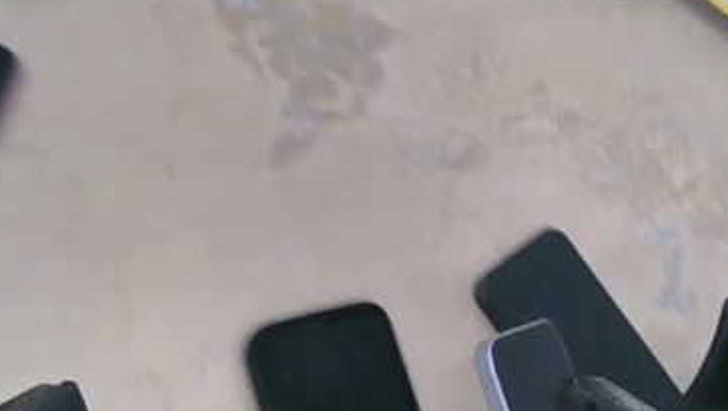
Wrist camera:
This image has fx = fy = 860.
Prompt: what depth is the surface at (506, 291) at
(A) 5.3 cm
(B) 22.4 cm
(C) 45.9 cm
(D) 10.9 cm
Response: C

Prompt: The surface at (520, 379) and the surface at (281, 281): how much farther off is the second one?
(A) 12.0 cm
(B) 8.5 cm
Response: B

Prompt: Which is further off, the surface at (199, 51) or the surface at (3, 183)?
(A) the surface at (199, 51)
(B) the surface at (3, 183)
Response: A

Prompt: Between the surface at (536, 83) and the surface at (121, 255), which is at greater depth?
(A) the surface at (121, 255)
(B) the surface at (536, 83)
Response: B

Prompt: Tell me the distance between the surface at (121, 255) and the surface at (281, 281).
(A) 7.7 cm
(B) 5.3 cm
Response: A

